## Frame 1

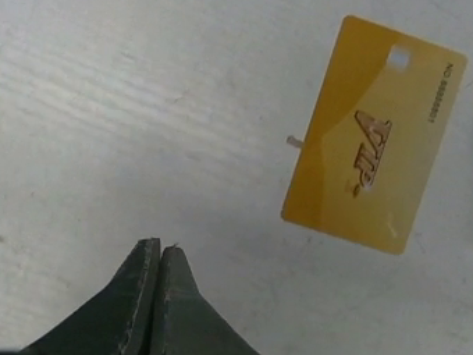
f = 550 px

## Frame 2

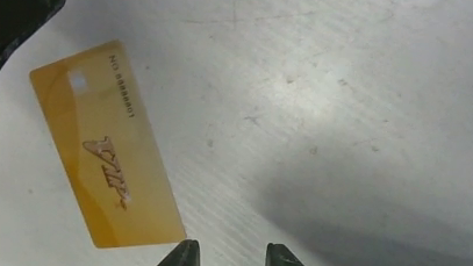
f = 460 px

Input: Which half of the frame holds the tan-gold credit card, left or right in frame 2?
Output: left
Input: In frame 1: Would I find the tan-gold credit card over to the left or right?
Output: right
